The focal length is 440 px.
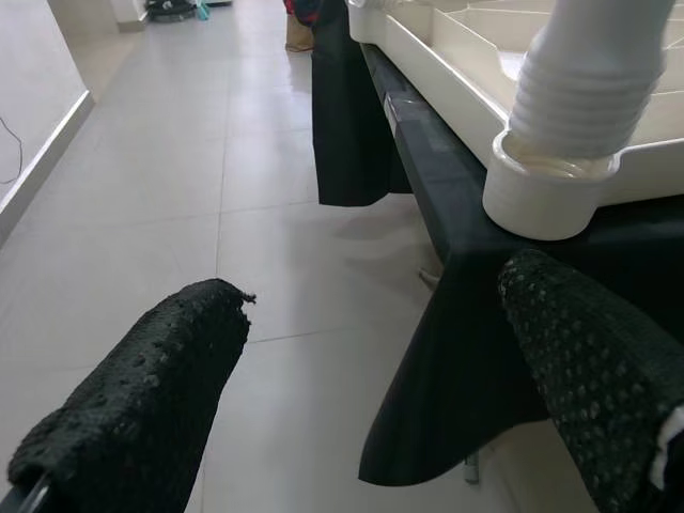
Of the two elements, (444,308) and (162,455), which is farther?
(444,308)

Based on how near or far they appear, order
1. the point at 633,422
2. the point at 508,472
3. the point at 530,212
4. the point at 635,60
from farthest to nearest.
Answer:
1. the point at 508,472
2. the point at 530,212
3. the point at 635,60
4. the point at 633,422

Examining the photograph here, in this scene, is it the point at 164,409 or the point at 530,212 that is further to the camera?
the point at 530,212

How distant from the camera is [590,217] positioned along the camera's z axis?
22.2 centimetres

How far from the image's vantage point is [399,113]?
374 mm

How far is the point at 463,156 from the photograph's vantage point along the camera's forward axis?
302 mm

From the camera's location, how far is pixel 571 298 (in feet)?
0.256

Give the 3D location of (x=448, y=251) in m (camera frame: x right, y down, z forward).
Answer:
(0.055, -0.004, 0.237)

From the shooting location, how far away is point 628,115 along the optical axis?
0.595 ft

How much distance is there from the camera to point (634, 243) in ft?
0.736

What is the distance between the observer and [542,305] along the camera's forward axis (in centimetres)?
8.4

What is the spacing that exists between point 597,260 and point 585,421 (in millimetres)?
182

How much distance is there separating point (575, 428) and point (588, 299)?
0.072 feet

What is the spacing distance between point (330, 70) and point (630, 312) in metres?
0.868

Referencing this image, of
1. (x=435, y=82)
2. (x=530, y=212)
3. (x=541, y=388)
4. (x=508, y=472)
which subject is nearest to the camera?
(x=541, y=388)

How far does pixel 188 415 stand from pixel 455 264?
7.21 inches

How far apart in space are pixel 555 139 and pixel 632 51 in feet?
0.137

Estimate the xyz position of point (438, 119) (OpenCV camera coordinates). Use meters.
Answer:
(0.075, -0.115, 0.355)

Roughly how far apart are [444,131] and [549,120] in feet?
0.487

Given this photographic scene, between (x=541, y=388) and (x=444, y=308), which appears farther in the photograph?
(x=444, y=308)

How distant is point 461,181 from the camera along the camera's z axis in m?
0.279

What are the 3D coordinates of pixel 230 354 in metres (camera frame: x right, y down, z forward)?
(-0.025, 0.020, 0.093)

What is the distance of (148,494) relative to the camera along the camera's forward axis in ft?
0.203
